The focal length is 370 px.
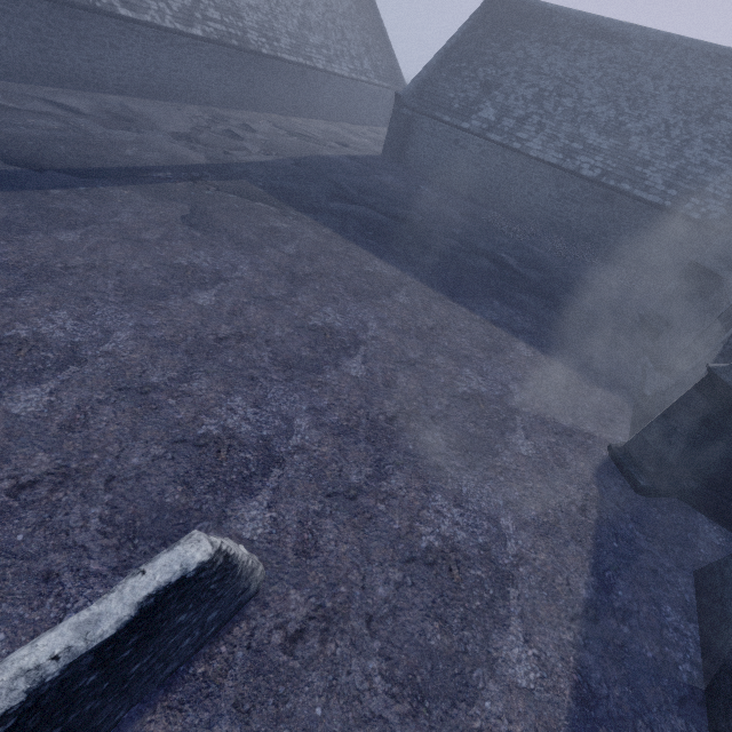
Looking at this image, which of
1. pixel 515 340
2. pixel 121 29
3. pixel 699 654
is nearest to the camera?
pixel 699 654

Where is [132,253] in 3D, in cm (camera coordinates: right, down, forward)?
(-499, -240, 780)

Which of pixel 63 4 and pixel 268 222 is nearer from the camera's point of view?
pixel 268 222

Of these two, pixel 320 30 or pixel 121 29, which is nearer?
pixel 121 29

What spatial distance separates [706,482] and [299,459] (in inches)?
274

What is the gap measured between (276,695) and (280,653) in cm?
30

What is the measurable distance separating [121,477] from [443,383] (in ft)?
17.7

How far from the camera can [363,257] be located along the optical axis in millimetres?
10727

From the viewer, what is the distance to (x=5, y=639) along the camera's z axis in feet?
10.1

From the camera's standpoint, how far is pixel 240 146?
52.5ft

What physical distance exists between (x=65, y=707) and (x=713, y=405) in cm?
762

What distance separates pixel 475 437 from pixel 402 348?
245 cm

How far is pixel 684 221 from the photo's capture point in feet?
52.6

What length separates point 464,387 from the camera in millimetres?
7375

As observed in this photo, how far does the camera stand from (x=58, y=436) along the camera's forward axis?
4.48 m

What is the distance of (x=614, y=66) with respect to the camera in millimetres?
18531

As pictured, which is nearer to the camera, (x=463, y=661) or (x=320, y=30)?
(x=463, y=661)

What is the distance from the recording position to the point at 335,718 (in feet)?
10.7

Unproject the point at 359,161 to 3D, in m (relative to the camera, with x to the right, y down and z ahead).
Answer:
(-0.34, -11.13, 19.95)

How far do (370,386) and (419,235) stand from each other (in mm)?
8848

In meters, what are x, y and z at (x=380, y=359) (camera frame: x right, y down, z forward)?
(0.29, -0.13, 7.32)

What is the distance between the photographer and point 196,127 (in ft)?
54.0

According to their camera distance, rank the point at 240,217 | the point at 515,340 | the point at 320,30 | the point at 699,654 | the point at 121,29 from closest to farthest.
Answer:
the point at 699,654 < the point at 515,340 < the point at 240,217 < the point at 121,29 < the point at 320,30
